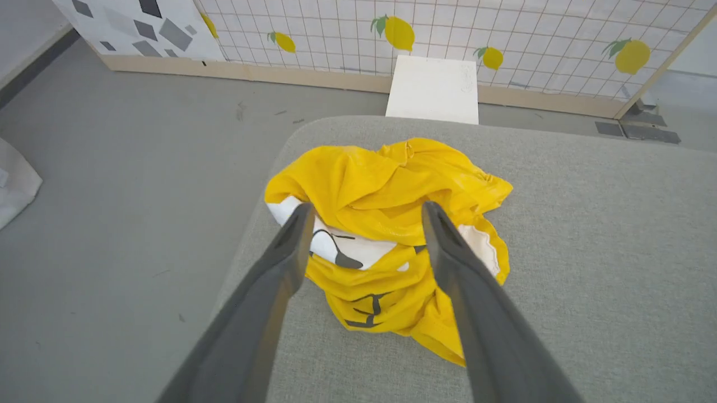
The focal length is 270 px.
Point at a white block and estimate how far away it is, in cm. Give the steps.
Pixel: (433, 90)
Edge pixels: (391, 86), (477, 91)
Apparent size = √((477 − 391)² + (91 − 86)²) = 86 px
True size ≈ 22.0 cm
Distance = focal length × true size / apparent size = 270 × 22.0 / 86 = 69.1 cm
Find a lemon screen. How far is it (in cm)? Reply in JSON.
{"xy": [504, 39], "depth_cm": 68.4}
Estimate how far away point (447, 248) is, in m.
0.086
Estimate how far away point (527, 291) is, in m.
0.232
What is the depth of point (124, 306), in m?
0.612
